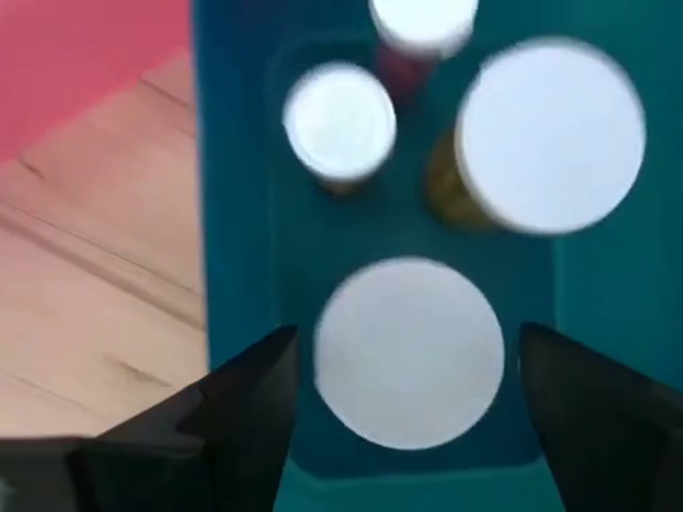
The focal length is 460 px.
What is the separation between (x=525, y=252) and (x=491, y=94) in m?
0.083

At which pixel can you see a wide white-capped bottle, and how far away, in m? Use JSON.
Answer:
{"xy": [409, 350], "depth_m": 0.109}

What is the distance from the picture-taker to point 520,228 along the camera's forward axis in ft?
0.374

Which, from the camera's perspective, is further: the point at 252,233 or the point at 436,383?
the point at 252,233

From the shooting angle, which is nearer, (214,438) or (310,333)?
(214,438)

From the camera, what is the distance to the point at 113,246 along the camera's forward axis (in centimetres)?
17.5

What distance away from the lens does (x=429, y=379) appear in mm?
108

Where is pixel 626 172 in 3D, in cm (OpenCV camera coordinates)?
(7.2, -2.1, 11.2)

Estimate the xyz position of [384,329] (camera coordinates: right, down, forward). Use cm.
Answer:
(1.0, 1.7, 11.0)

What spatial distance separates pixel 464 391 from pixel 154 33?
167 mm

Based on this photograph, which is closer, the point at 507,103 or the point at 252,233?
the point at 507,103

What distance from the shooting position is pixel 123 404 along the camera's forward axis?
17.6 cm

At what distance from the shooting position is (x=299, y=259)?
0.577ft

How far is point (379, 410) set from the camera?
10.8cm

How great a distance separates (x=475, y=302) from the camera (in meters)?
0.109

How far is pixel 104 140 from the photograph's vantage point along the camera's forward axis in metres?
0.175

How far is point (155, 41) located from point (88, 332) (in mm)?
112

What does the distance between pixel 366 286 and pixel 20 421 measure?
0.151 metres
